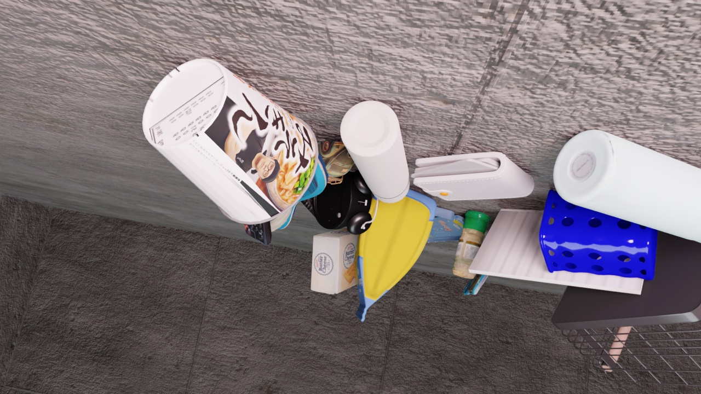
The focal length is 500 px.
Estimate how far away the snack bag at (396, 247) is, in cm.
79.9
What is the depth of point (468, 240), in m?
0.823
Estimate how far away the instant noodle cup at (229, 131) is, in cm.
45.8
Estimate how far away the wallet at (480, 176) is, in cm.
56.8
